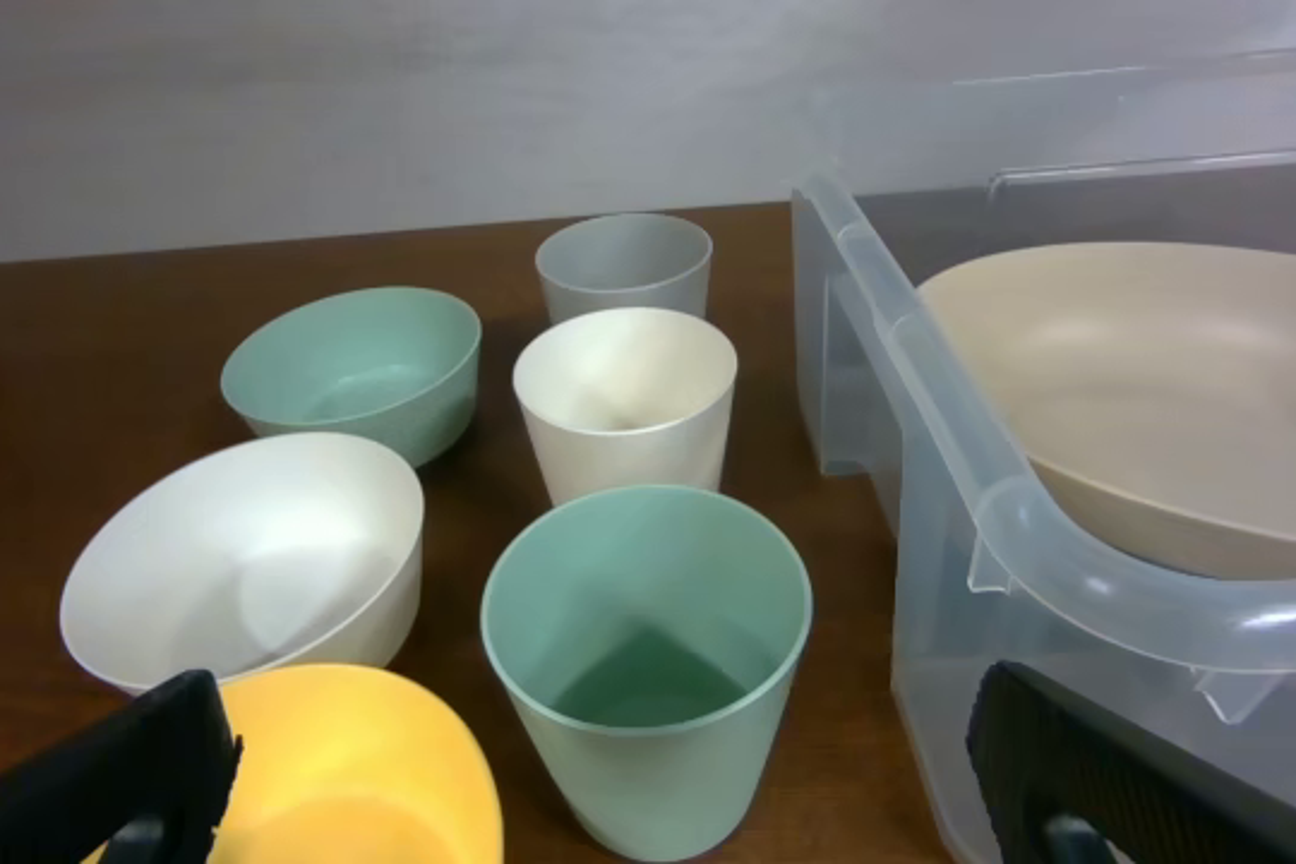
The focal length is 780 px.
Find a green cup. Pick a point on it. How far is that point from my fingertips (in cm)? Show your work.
Where the fingertips would meet: pixel (602, 709), depth ≈ 9.5 cm
Green cup: pixel (646, 591), depth ≈ 23.2 cm
Forward = object depth − fingertip depth = 23.2 − 9.5 = 13.7 cm
Right of the fingertips ≈ 1.2 cm
Down from the fingertips ≈ 1.3 cm
Total distance = √(forward² + right² + down²) = √(13.7² + 1.2² + 1.3²) = 13.8 cm
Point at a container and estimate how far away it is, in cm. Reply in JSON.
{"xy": [1227, 661], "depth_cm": 10.7}
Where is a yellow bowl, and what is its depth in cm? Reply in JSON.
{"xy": [363, 788], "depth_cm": 23.3}
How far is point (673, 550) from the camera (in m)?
0.223
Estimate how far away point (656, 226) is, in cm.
35.9
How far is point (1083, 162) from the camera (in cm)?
31.8
